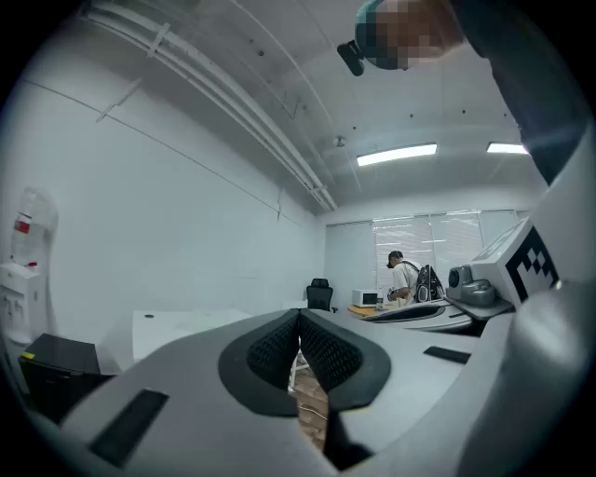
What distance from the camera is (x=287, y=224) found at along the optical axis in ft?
8.076

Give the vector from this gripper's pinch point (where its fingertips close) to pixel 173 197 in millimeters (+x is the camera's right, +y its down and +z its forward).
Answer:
(-1150, -426, 900)

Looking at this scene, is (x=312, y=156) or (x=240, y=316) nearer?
(x=240, y=316)

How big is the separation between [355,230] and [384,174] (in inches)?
59.89

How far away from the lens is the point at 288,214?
2.519 meters

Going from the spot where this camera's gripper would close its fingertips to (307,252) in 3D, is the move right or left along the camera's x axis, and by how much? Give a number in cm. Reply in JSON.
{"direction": "right", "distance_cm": 18.6}

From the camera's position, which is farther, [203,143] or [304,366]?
[304,366]

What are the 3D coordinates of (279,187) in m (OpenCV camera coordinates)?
(-0.334, -0.906, 2.402)

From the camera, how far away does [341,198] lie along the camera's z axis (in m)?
3.214

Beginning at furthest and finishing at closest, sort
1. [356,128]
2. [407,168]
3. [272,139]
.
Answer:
[407,168]
[356,128]
[272,139]

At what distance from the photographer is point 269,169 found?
2201 millimetres

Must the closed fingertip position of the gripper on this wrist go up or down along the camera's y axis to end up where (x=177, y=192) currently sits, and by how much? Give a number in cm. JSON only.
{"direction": "up", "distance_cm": 48.6}

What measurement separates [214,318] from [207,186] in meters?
1.277

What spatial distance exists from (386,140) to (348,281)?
2.946m

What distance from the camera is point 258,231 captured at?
1.899 meters

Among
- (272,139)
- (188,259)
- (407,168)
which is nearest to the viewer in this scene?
(188,259)

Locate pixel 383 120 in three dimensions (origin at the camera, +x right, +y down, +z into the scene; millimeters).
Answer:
(1512, -2117, 1848)

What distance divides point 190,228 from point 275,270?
4.282ft

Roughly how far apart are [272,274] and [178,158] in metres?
1.845

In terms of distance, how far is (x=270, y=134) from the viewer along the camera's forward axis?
5.144 ft

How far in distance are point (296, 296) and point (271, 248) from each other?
109.5 cm

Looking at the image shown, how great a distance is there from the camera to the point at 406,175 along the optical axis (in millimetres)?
2533

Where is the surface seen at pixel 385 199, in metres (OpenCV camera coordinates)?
(1.847, -0.833, 2.682)

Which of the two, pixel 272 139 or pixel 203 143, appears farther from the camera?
pixel 272 139

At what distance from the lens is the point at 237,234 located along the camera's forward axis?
1.600 meters

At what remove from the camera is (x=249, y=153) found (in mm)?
1840

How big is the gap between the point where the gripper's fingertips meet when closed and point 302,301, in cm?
174.8
